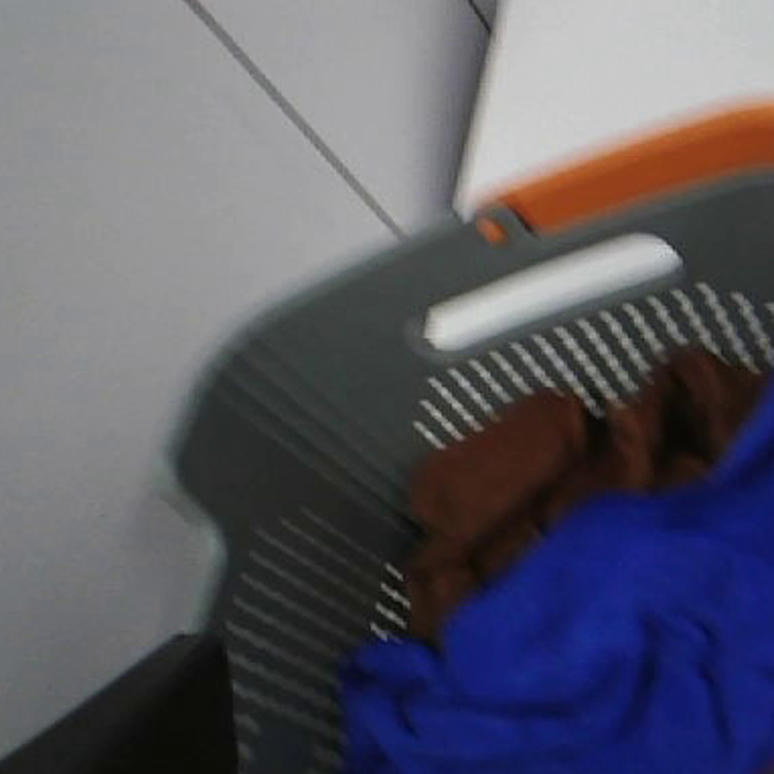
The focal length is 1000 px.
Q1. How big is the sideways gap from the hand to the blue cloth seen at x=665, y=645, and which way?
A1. Right by 52 mm.

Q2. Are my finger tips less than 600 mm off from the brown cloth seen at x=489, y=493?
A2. Yes.

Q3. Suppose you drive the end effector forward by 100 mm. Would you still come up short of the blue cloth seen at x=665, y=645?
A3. Yes.

